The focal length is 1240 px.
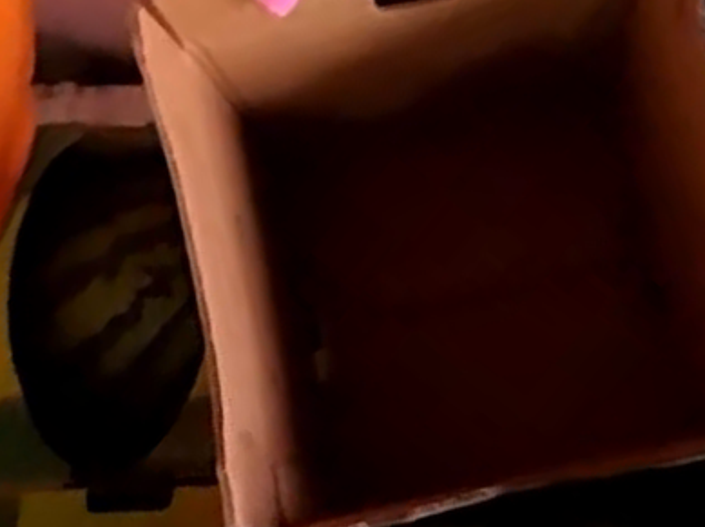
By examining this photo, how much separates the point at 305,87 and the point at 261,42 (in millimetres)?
63

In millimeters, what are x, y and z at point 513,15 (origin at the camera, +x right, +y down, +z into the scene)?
(74, -114, 561)

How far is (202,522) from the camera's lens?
2.450 feet

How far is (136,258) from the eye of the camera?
80.8cm

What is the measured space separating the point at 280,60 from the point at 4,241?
30.1 cm

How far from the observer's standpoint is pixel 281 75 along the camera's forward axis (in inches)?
22.97

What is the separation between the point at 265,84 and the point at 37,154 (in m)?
0.261

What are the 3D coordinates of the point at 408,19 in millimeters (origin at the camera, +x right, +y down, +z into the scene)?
(25, -108, 545)

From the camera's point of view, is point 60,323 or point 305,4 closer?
point 305,4

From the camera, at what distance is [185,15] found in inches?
20.03

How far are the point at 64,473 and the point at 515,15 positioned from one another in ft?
1.259

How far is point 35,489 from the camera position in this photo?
767 mm

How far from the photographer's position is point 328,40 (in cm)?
55.3

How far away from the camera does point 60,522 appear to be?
0.757 metres

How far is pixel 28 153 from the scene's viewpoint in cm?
79.6

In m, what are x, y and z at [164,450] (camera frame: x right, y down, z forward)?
(-0.111, 0.111, 0.759)

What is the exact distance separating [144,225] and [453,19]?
13.04 inches

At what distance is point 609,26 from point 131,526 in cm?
40.3

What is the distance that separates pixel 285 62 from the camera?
0.570m
